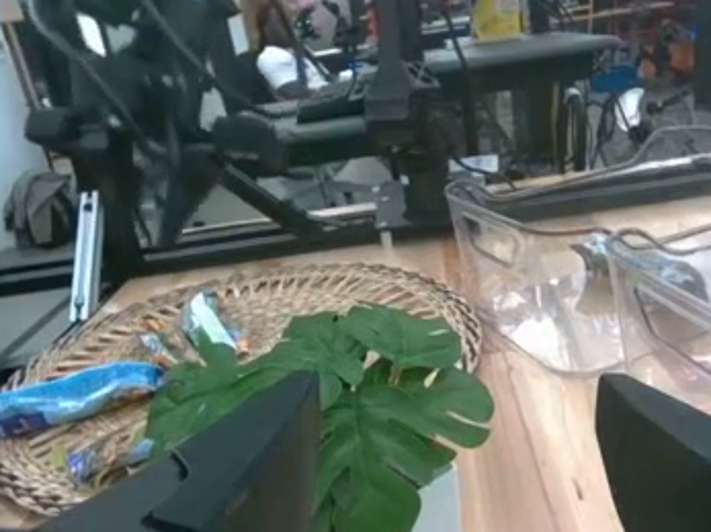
What three-part shift, in the hand's frame, reaches the plant near <406, 404>?
A) 0.008 meters to the left, 0.066 meters up and 0.107 meters forward
B) 0.008 meters to the left, 0.066 meters down and 0.107 meters forward
B)
